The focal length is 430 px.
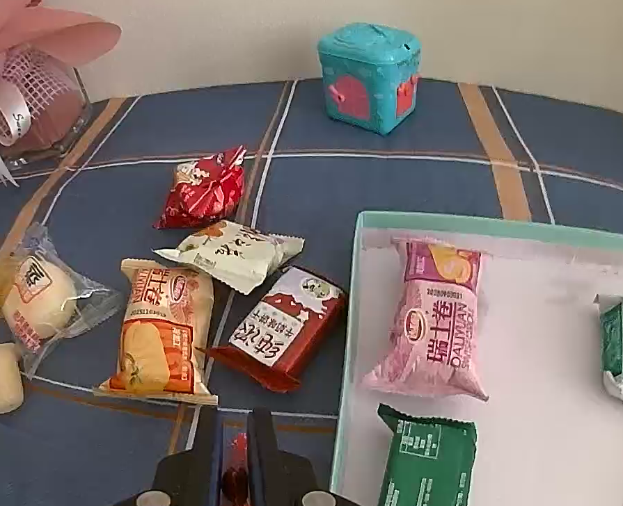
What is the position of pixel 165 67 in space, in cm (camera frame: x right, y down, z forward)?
(-16.9, -23.6, 47.5)

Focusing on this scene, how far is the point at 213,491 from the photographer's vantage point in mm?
76

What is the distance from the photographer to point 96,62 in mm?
466

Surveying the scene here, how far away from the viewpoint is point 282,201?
1.080ft

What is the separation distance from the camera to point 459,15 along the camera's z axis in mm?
404

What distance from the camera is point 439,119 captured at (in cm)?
40.3

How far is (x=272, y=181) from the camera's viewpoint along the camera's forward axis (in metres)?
0.346

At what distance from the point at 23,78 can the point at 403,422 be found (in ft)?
1.369

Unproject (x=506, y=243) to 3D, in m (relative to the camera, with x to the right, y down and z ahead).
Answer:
(0.135, -0.010, 0.275)

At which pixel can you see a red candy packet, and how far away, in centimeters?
(204, 188), 29.2 centimeters

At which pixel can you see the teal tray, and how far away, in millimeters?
[351,345], 221 millimeters

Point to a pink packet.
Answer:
(434, 331)

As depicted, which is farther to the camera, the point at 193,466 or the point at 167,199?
the point at 167,199

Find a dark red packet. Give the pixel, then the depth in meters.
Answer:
(281, 334), 0.226 meters

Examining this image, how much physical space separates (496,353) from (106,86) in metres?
0.532

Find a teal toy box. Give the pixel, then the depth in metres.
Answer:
(368,77), 0.350 metres

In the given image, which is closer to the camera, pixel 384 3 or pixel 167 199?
pixel 167 199

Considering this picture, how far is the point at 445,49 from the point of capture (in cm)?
43.5

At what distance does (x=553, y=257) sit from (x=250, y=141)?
0.277 m

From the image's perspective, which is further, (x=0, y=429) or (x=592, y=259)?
(x=592, y=259)

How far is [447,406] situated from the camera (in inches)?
8.45

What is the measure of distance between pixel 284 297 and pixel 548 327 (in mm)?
170

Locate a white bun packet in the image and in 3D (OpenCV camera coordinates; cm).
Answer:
(44, 299), at (-16.8, 2.7, 23.4)
